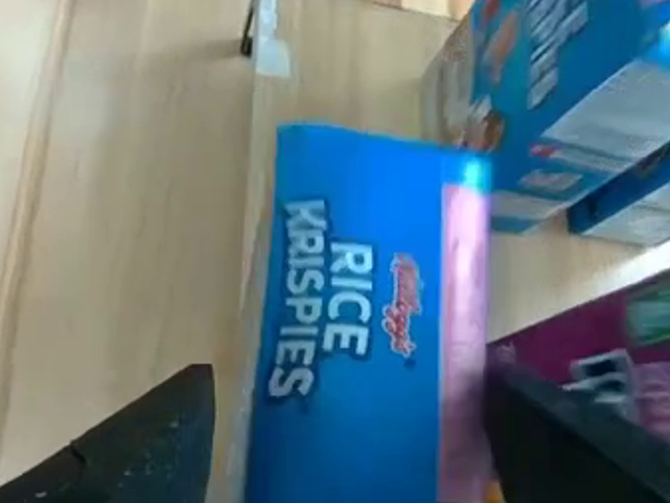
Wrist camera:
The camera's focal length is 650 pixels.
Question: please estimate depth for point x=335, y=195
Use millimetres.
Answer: 116 millimetres

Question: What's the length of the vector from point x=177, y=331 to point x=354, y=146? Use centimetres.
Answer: 16.7 centimetres

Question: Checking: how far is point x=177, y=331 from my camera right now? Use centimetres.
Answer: 26.3 centimetres

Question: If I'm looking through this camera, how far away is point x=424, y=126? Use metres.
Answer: 0.279 metres

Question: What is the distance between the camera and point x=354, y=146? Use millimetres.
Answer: 120 millimetres

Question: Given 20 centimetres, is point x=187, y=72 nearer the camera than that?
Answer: nope

